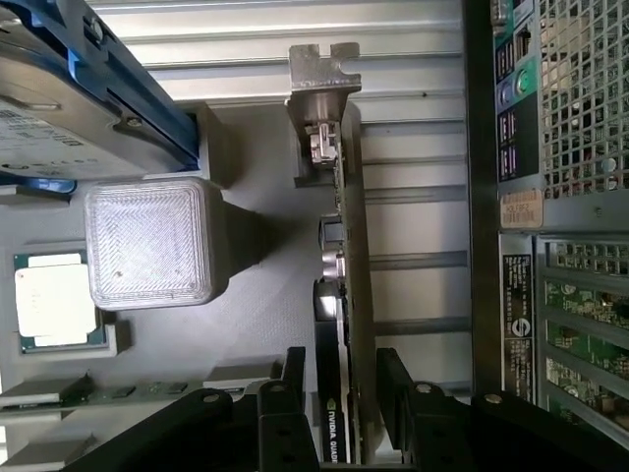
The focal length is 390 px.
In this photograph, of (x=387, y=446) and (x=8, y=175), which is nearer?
(x=8, y=175)

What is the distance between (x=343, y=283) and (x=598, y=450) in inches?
3.50

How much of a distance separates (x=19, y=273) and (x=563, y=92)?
0.275 meters

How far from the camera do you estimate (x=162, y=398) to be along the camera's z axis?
0.207 m

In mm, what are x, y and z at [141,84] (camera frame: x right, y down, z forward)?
(-57, -51, 126)

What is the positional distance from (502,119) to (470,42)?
46 millimetres

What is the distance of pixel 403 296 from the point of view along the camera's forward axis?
0.231 metres

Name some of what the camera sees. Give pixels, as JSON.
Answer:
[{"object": "upright gpu", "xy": [353, 226]}]

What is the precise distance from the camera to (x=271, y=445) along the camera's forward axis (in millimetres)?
82

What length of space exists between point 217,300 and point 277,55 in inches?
5.81

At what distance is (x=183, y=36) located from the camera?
22.8cm

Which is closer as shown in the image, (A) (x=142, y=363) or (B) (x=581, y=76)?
(B) (x=581, y=76)

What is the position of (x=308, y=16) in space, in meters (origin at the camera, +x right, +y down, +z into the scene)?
(-0.004, -0.132, 0.228)

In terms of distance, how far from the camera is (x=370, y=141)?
0.229m

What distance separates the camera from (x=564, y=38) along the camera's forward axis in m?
0.152

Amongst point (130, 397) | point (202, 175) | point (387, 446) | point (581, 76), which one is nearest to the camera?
point (581, 76)

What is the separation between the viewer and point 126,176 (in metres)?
0.211

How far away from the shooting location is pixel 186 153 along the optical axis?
0.179m
